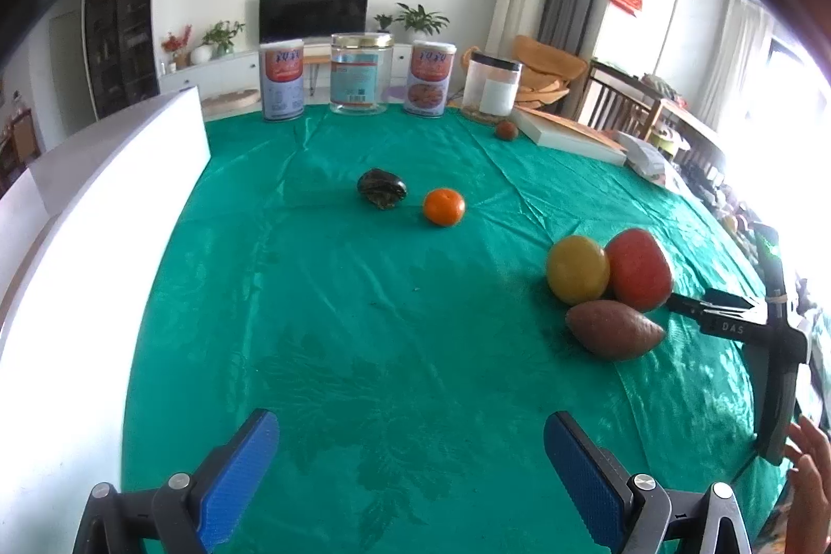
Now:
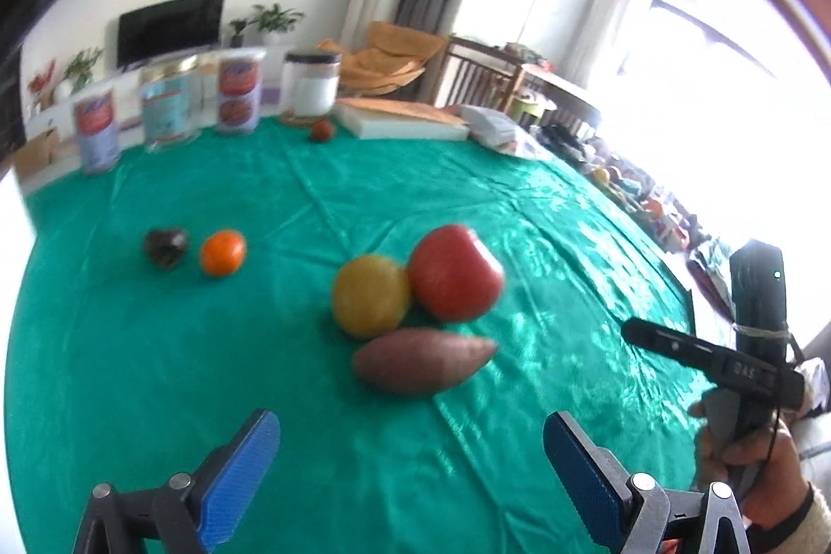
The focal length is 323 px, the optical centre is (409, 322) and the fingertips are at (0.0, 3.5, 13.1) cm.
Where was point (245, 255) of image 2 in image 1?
[463, 214]
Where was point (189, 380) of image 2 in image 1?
[411, 303]
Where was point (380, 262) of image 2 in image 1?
[593, 243]
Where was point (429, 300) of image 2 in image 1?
[622, 284]
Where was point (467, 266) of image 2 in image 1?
[654, 262]
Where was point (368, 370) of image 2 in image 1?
[580, 323]
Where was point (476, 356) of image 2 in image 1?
[654, 336]
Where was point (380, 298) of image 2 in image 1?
[592, 271]
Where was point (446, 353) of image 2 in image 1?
[637, 325]
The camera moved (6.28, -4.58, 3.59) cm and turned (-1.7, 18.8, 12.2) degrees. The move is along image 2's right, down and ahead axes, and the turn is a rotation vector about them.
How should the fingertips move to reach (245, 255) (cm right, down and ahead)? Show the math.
Match in image 1: (463, 214)
Lens distortion: too large to triangulate
Depth ≈ 22.5 cm
Right of the camera ≈ -12.8 cm
Down from the camera ≈ -5.2 cm
From the fingertips = (right, down, depth) - fingertips = (-12.8, -5.2, 22.5) - (0.0, 3.5, 13.1) = (-12.8, -8.7, 9.4) cm
Between the fingers? no
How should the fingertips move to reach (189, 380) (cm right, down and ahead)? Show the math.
Match in image 1: (411, 303)
Lens distortion: too large to triangulate
Depth ≈ 15.7 cm
Right of the camera ≈ -13.1 cm
Down from the camera ≈ 3.5 cm
From the fingertips = (right, down, depth) - fingertips = (-13.1, 3.5, 15.7) - (0.0, 3.5, 13.1) = (-13.1, 0.0, 2.6) cm
Between the fingers? no
